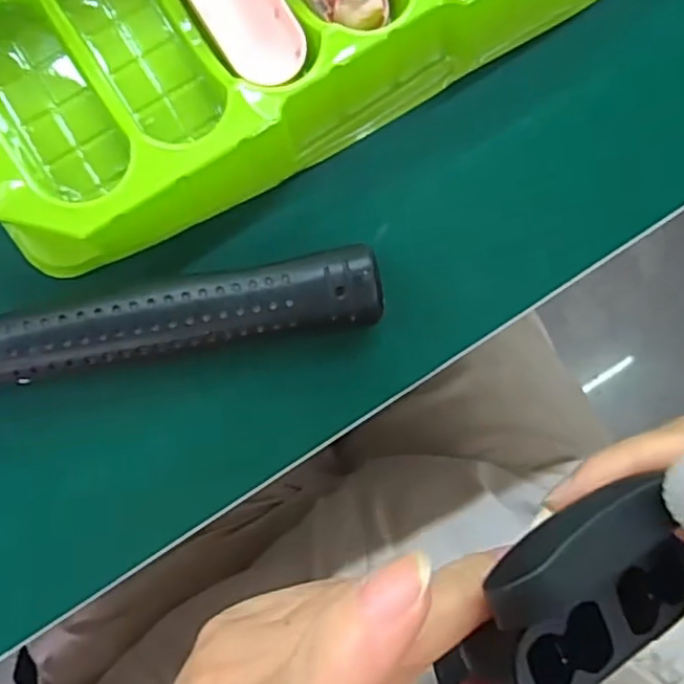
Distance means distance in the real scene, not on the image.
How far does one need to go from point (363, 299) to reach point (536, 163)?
3.05 inches

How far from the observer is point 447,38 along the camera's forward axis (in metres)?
0.202

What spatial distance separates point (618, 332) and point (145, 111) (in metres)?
0.970

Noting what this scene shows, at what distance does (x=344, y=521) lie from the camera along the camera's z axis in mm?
361

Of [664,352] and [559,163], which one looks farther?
[664,352]

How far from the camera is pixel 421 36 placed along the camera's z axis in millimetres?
196

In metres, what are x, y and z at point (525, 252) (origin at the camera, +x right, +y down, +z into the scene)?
(0.060, -0.030, 0.226)

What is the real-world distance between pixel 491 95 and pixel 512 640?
6.29 inches

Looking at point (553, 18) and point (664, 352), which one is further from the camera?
point (664, 352)

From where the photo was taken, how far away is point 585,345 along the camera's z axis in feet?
3.411

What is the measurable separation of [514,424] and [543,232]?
0.709 feet

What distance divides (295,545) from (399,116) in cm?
24.3

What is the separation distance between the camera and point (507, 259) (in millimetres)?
226

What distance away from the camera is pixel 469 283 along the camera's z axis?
22.5cm

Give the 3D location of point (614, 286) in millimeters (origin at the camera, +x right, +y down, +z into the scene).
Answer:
(401, -84, 1027)

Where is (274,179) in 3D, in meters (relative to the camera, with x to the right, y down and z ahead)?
(-0.021, -0.050, 0.207)

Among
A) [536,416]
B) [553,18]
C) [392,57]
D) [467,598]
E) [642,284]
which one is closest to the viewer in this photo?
[467,598]

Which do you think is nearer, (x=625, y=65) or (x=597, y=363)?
(x=625, y=65)

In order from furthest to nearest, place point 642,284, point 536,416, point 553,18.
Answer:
point 642,284
point 536,416
point 553,18

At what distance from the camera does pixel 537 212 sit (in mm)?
225

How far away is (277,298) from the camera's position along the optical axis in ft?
0.644

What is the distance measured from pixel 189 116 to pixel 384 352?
0.098 metres

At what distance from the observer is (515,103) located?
0.731 ft
